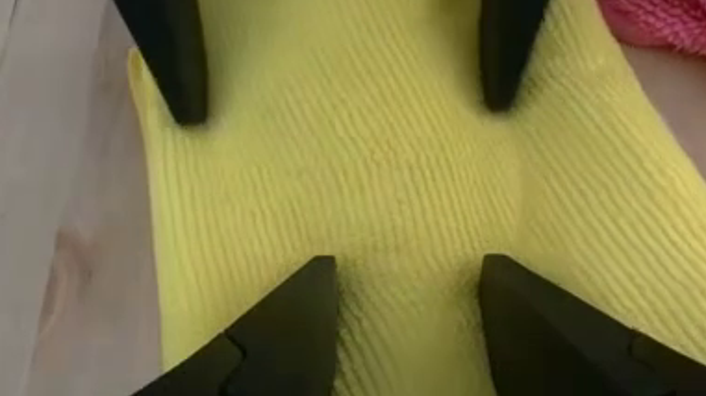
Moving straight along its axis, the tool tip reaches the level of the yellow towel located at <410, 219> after 0.7 cm.
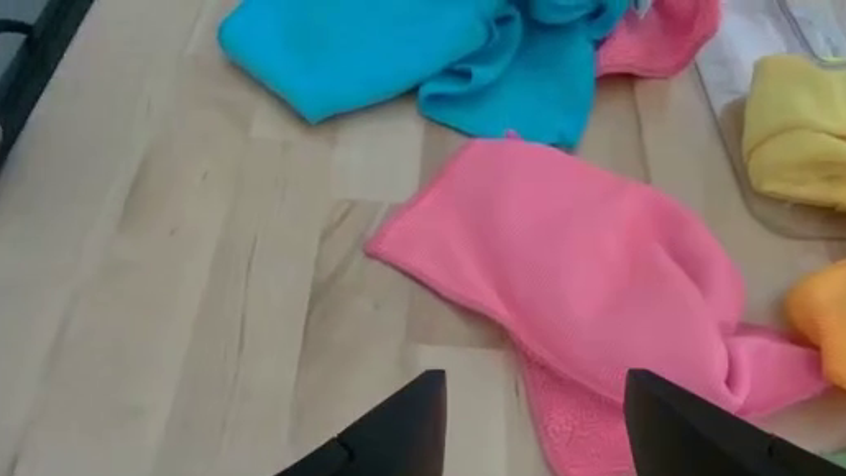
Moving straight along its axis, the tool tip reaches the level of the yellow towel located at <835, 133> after 22.0 cm.
